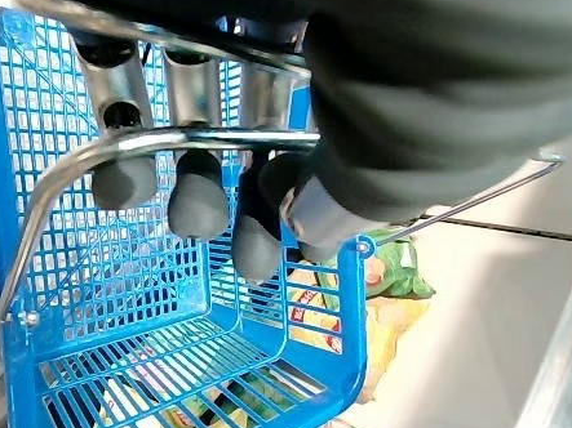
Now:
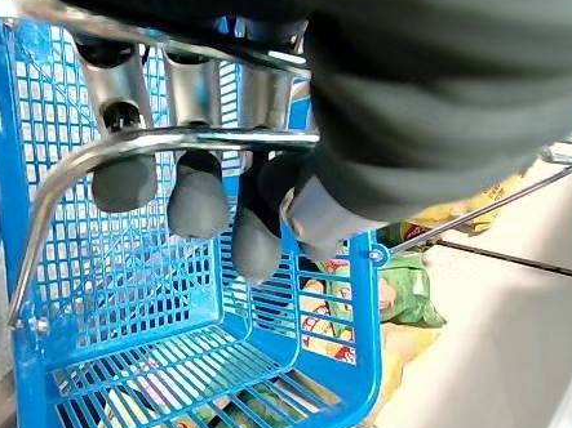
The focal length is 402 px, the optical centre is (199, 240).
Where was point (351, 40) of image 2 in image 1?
on the gripper
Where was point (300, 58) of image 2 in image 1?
on the gripper
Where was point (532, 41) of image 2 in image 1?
on the gripper
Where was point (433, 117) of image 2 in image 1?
on the gripper
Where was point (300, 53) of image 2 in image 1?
on the gripper
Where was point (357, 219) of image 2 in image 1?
on the gripper
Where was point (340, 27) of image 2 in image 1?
on the gripper
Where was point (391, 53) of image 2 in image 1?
on the gripper
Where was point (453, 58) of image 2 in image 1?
on the gripper
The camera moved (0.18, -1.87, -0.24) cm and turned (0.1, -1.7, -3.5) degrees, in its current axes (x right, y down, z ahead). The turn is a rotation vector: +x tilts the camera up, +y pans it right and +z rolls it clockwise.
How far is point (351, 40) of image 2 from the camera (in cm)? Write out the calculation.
Match in image 1: it moves with the camera, so can't triangulate
Depth by eye ≈ 5.6 cm
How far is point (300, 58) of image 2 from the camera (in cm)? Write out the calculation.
Match in image 1: it moves with the camera, so can't triangulate
Depth by eye ≈ 10.6 cm
